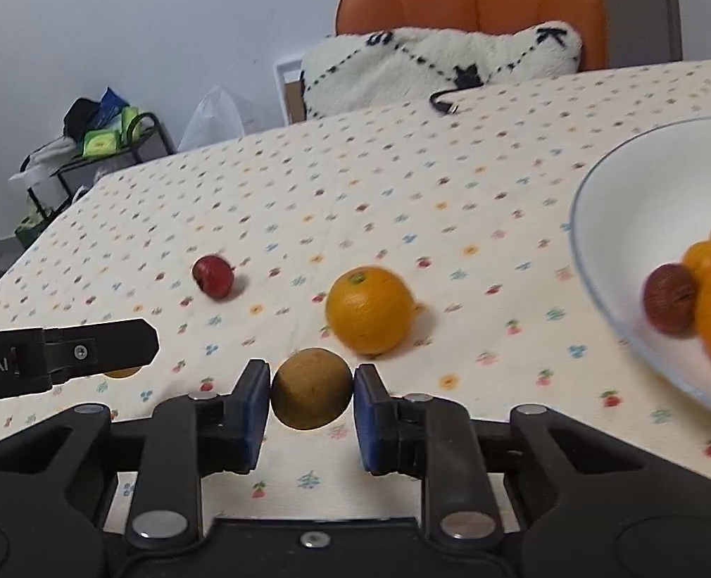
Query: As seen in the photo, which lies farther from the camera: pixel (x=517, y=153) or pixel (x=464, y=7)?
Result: Pixel (x=464, y=7), I'd say.
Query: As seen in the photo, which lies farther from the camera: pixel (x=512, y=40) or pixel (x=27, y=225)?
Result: Pixel (x=27, y=225), I'd say.
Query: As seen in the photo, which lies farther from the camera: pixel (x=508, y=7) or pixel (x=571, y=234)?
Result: Pixel (x=508, y=7), I'd say.
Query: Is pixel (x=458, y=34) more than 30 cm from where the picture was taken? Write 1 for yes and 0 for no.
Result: 1
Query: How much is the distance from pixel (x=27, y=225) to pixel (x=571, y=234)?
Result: 239.3 cm or so.
